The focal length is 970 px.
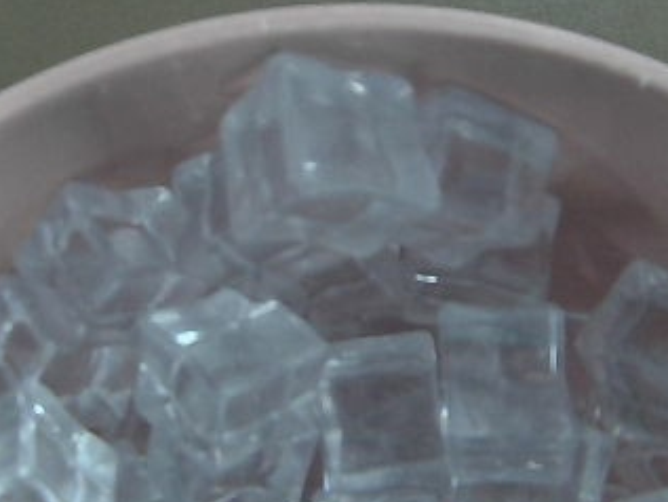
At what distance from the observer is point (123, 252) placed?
158 millimetres

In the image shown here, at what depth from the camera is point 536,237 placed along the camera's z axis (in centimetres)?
15.8

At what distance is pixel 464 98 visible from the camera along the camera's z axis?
0.144 meters

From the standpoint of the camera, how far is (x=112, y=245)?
0.157 m

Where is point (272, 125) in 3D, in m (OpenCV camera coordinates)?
(-0.009, -0.018, 0.138)

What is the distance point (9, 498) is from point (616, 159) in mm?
109

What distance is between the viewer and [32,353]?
161mm

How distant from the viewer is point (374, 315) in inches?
6.51

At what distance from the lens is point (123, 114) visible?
0.460ft

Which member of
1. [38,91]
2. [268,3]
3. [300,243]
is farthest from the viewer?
[268,3]

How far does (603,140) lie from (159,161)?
6.8 cm

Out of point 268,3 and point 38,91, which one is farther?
point 268,3

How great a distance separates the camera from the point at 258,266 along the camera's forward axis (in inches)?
6.20

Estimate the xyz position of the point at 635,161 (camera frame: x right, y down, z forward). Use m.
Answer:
(0.045, -0.014, 0.148)

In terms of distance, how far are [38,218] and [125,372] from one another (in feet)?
0.097

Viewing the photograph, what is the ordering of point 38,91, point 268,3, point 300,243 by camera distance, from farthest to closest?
point 268,3 → point 300,243 → point 38,91

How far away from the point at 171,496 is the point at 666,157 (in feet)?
0.312

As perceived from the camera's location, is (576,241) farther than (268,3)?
No

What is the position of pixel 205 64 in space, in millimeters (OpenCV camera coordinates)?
(-18, -26, 134)

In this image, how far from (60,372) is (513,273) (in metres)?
0.076

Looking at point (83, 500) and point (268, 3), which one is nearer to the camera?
point (83, 500)

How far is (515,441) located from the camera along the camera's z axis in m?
0.165

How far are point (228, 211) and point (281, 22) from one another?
1.30 inches
